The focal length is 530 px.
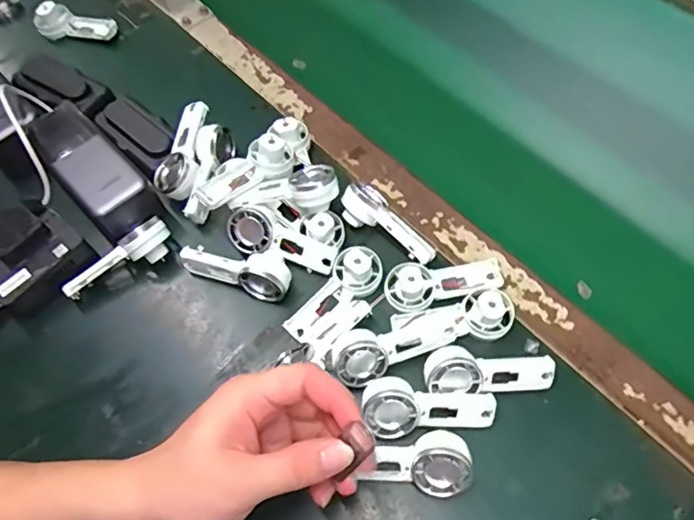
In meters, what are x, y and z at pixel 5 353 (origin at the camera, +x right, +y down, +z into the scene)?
(-0.275, 0.076, 0.424)

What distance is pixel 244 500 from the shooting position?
0.887 ft

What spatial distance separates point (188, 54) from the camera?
0.579 metres

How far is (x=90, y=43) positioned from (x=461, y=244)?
0.463 metres

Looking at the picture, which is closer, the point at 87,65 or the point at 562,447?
the point at 562,447

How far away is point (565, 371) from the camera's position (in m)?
0.394

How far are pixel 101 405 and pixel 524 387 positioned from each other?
0.316 m

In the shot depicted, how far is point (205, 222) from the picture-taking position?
46.9 cm

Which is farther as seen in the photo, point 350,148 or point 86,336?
point 350,148

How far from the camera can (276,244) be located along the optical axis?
438 millimetres

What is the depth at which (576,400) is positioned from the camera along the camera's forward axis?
387mm

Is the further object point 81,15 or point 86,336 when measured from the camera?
point 81,15

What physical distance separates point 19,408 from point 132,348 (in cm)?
9.0

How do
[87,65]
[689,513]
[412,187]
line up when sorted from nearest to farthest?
1. [689,513]
2. [412,187]
3. [87,65]

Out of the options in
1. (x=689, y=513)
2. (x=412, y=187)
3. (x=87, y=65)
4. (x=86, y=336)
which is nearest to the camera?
(x=689, y=513)

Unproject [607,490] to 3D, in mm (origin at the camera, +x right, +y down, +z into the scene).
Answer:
(179, 158, 362)

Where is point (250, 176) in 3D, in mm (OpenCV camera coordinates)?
(-83, -72, 452)

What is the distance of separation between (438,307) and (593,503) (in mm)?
170

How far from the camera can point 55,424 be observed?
0.391 meters

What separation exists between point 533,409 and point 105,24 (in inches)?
22.71

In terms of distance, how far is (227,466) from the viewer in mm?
272

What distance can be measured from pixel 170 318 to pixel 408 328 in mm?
193

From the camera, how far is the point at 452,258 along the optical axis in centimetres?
45.2
